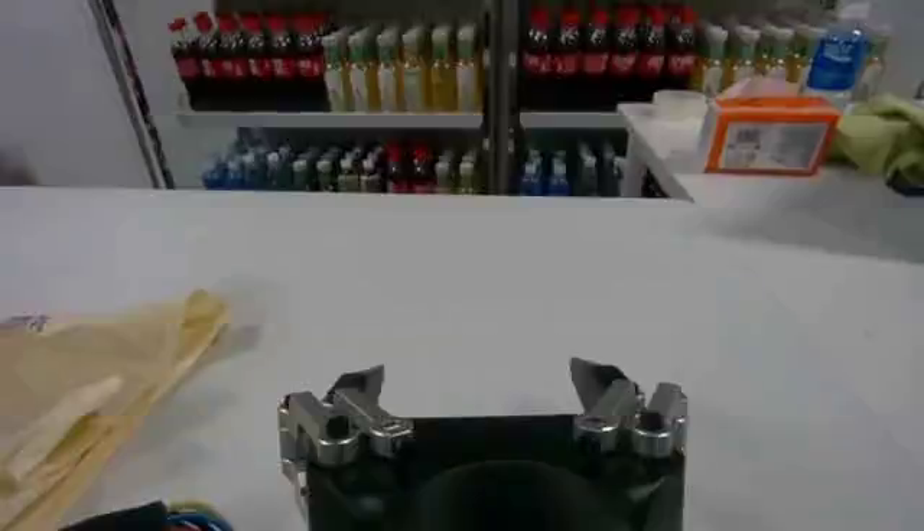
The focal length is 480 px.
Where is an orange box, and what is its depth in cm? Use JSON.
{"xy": [765, 134], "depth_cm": 64.4}
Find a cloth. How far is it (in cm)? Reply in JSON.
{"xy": [881, 132], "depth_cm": 66.2}
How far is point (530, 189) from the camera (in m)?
1.348
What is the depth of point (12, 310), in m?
0.411
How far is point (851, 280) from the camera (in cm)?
43.4
